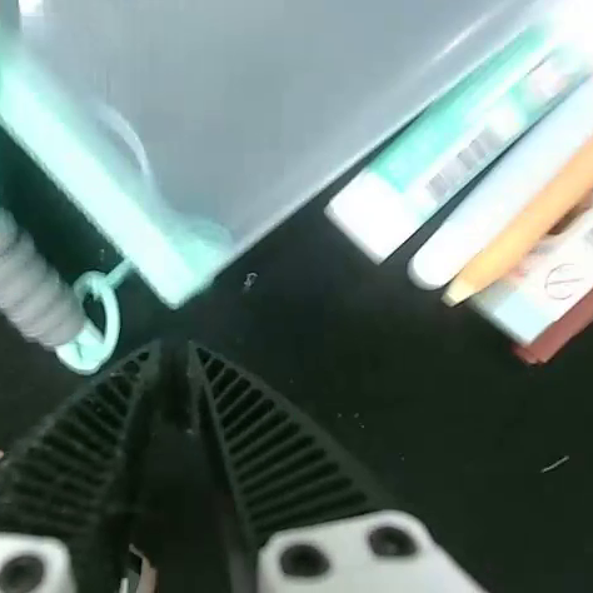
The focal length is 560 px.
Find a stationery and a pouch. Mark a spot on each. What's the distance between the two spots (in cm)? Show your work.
Stationery: pixel (506, 199), depth ≈ 14.3 cm
Pouch: pixel (299, 105), depth ≈ 15.1 cm
Difference in the image plane ≈ 5.8 cm
Depth difference = 15.1 - 14.3 = 0.8 cm
Total distance = √(difference in the image plane² + depth difference²) = √(5.8² + 0.8²) = 5.9 cm
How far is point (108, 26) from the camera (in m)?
0.14
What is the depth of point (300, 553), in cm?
7.8
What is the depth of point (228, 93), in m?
0.15
